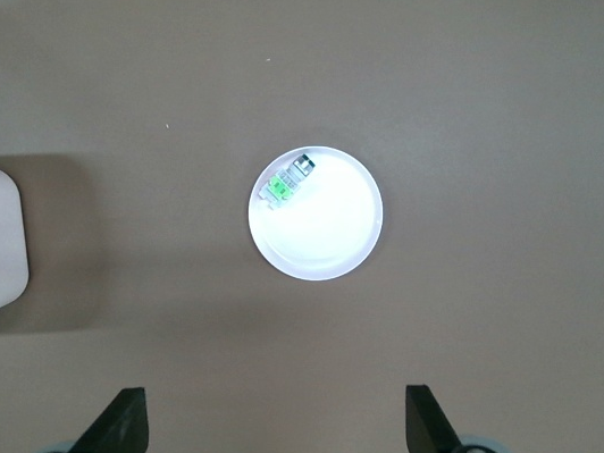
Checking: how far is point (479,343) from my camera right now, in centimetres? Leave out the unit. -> 62.7
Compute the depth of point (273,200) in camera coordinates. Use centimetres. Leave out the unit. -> 59.6
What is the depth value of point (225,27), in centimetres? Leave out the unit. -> 60.4
